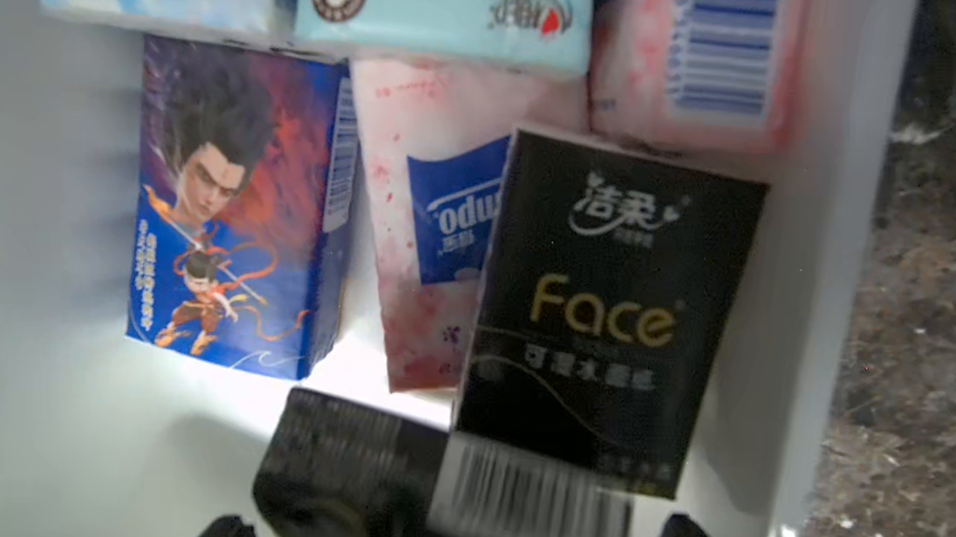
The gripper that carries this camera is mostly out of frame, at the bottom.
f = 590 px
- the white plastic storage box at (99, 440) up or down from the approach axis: down
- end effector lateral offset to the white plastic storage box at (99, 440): 8.6 cm left
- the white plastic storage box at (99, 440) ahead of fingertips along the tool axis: 4.2 cm
